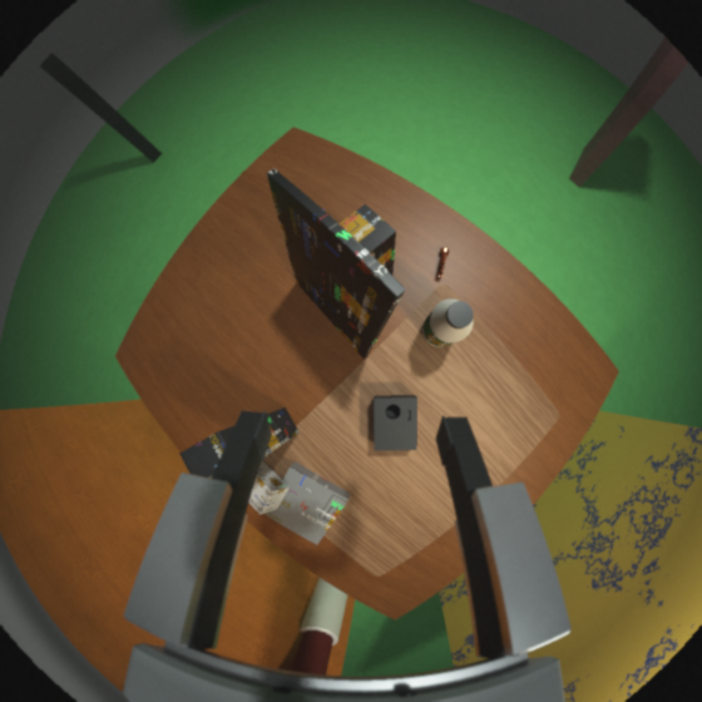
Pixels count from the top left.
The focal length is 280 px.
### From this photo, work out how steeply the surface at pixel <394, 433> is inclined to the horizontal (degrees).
0 degrees

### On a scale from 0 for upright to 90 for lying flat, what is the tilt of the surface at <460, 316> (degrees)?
90 degrees

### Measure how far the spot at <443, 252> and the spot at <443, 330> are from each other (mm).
166 mm

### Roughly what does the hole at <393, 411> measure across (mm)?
21 mm

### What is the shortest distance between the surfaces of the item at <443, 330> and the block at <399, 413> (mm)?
79 mm

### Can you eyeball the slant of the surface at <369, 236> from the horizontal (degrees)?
0 degrees

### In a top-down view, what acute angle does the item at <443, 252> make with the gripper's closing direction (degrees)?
75 degrees

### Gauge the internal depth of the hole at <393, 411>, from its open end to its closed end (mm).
25 mm

